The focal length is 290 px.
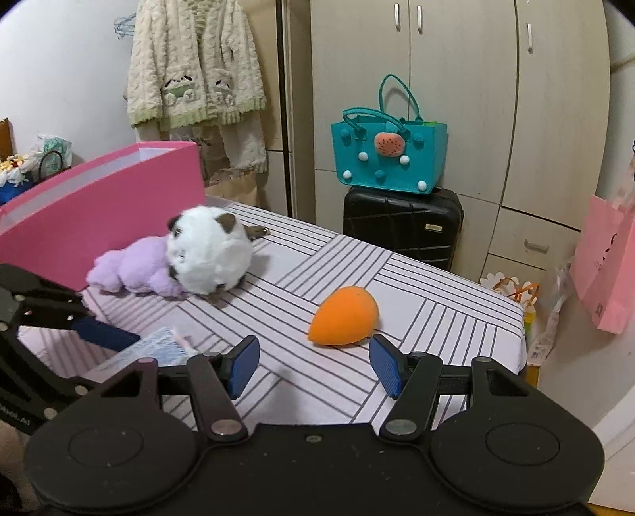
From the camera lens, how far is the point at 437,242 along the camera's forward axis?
2.569ft

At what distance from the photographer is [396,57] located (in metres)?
0.72

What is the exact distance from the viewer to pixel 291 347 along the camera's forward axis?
21.2 centimetres

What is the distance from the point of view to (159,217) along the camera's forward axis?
1.085 feet

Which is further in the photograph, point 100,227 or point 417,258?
point 417,258

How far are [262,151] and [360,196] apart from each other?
25.52 inches

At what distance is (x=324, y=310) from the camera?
20.4 cm

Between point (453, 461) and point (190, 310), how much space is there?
24.2cm

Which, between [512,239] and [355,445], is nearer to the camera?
[355,445]

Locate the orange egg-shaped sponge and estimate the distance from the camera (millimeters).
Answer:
[344,316], 198 millimeters

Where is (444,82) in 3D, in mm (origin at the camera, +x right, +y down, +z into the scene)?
(401, -592, 698)

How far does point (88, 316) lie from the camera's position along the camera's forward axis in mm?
168

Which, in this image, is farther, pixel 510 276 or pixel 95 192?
pixel 510 276

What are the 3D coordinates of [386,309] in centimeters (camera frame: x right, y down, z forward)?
(6.2, 2.8, 24.4)

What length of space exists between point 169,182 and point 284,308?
22.4cm

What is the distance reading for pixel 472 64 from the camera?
623 millimetres

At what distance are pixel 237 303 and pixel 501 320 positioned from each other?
0.776ft

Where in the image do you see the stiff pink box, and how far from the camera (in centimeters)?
[99,206], 25.6 centimeters

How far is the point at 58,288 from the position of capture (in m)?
0.16
